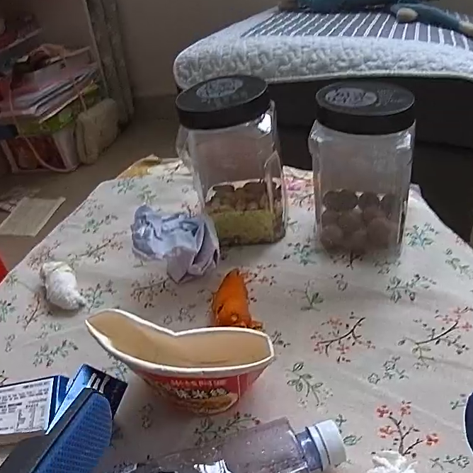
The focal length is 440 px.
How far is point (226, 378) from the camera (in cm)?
28.0
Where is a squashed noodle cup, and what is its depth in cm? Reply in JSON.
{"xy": [185, 362], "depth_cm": 27.3}
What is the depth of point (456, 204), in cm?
71.4
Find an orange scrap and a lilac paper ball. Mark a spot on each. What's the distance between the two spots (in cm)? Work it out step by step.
Orange scrap: pixel (232, 299), depth ≈ 38.3 cm
Lilac paper ball: pixel (178, 235), depth ≈ 41.1 cm
Offset across the image ≈ 8.2 cm
Depth offset = 41.1 − 38.3 = 2.8 cm
Distance = √(offset across the image² + depth offset²) = √(8.2² + 2.8²) = 8.7 cm
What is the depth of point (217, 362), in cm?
27.4
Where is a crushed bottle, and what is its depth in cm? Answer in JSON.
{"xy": [220, 472], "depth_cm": 25.1}
